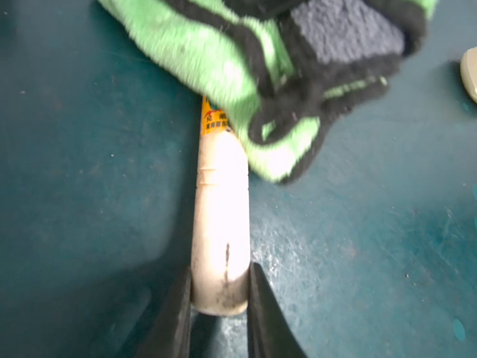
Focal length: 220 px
- Q: in the gripper frame, how should the end effector translate to align with the pale wooden handle seen at <222, 210>? In metres, please. No need to be exact. Use signs: + is right and up.
= +0.00, +0.03
